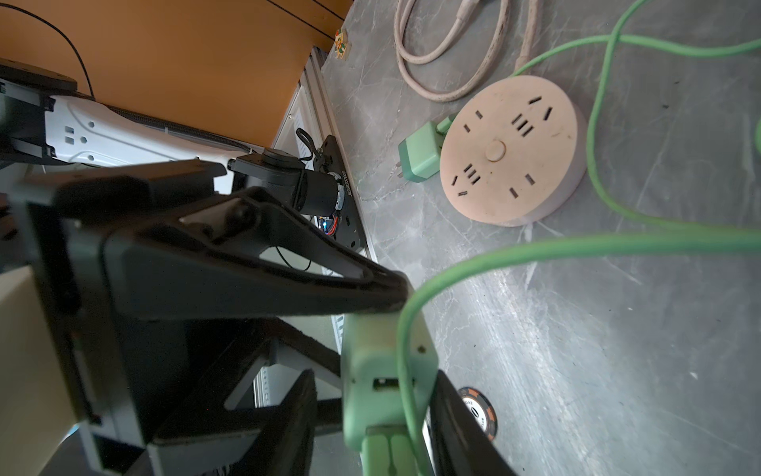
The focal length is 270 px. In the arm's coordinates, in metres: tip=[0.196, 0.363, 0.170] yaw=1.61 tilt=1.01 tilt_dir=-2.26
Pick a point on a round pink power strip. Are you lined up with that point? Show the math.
Round pink power strip: at (512, 150)
Spot straight below the gripper: (538, 328)
Offset right in the picture ~ 0.002 m
Offset up in the picture ~ 0.117 m
Picture right, in the arm's axes = (cos(yaw), sin(yaw)) = (cos(1.61), sin(1.61)) = (-0.039, 0.999)
Picture up, in the arm's axes = (-sin(yaw), cos(yaw)) = (-0.999, -0.039)
Move = offset right * picture right + offset up * picture up = 0.002 * (-0.039, 0.999) + 0.117 * (-0.999, -0.039) = (-0.117, -0.003) m
Goal = tip + move = (0.196, 0.363) + (-0.117, -0.003) = (0.079, 0.360) m
Length of the move = sqrt((-0.117)**2 + (-0.003)**2) = 0.117 m
Lined up (within 0.02 m)? 0.117 >= 0.02, so no
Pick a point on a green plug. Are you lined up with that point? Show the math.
Green plug: at (385, 371)
Spot straight below the gripper: (538, 328)
Offset right in the picture ~ 0.019 m (measured parallel to the ground, though from here the point appears left of the landing spot)
Offset up in the picture ~ 0.012 m (measured parallel to the ground, though from here the point appears below the landing spot)
Picture right, in the arm's axes = (cos(yaw), sin(yaw)) = (cos(1.61), sin(1.61)) = (-0.039, 0.999)
Picture up, in the arm's axes = (-sin(yaw), cos(yaw)) = (-0.999, -0.039)
Move = offset right * picture right + offset up * picture up = 0.019 * (-0.039, 0.999) + 0.012 * (-0.999, -0.039) = (-0.013, 0.019) m
Goal = tip + move = (0.196, 0.363) + (-0.013, 0.019) = (0.183, 0.382) m
Length of the move = sqrt((-0.013)**2 + 0.019**2) = 0.023 m
Lined up (within 0.02 m)? 0.023 >= 0.02, so no
